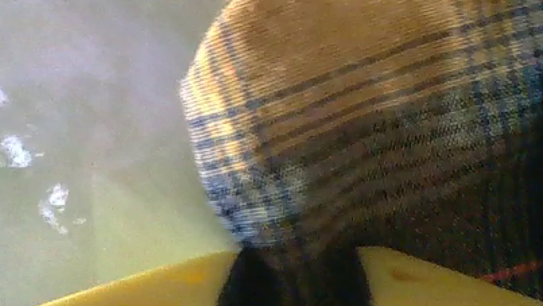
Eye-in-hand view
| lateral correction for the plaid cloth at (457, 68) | right 0.9 in |
